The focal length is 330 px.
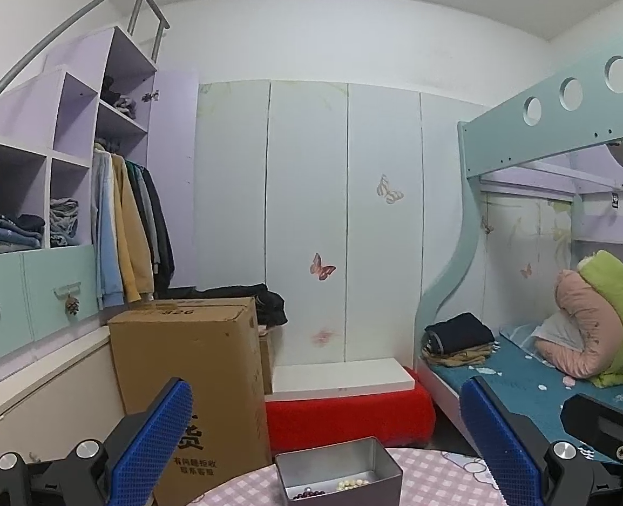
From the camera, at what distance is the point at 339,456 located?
402 mm

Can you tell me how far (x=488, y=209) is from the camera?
1.70m

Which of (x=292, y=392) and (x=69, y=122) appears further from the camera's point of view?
(x=292, y=392)

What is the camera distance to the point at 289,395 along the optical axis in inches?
53.55

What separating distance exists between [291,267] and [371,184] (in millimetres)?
581

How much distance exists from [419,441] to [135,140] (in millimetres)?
2069

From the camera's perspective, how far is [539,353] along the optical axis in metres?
1.39

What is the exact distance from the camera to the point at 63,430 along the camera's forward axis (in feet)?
1.93

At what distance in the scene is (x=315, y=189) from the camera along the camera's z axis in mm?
1654

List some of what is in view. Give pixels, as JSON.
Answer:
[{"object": "grey metal tin", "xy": [340, 483]}]

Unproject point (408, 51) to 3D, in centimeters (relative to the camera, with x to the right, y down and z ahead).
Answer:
(54.7, -120.3, 165.3)

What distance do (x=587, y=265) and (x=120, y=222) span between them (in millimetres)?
2052

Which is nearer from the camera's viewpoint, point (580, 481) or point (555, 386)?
point (580, 481)

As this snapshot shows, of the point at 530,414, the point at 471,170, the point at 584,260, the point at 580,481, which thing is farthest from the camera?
the point at 471,170

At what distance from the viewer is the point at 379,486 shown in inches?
12.43

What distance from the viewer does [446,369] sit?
1.41 m

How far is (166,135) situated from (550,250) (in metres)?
2.32

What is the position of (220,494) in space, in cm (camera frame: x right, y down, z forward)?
(-13.5, 33.5, 36.8)
